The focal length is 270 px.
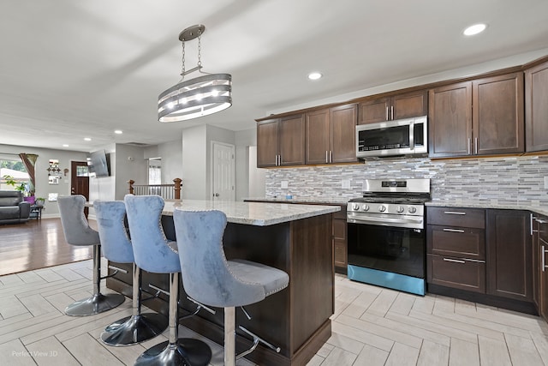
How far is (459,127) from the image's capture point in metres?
2.88

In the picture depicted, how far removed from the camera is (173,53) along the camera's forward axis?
275 centimetres

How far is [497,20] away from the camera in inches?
87.2

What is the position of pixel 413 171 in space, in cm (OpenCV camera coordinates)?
(178, -14, 342)

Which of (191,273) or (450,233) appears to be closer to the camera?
(191,273)

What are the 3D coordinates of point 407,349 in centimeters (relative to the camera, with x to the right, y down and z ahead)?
(93, 115, 185)

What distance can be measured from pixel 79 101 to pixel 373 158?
4.62m

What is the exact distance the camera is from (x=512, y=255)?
2.41 metres

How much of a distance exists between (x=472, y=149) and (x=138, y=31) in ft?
11.3

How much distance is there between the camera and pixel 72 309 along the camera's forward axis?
2.40 m

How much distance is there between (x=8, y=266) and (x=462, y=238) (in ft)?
18.7

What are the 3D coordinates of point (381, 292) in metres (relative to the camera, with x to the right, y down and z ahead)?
(1.16, 1.18, 2.88)

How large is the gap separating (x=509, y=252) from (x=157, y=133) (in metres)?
6.91

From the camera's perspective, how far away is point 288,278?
1494 millimetres

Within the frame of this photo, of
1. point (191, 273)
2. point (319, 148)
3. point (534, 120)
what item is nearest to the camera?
point (191, 273)

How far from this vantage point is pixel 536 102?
2.44 m

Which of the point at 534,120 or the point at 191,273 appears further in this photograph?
the point at 534,120

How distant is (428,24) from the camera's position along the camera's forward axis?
227cm

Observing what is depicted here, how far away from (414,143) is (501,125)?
30.6 inches

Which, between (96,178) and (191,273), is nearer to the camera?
(191,273)

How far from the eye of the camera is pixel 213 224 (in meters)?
1.20

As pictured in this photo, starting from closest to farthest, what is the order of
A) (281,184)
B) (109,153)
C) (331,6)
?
(331,6)
(281,184)
(109,153)

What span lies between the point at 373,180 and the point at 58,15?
3709 millimetres
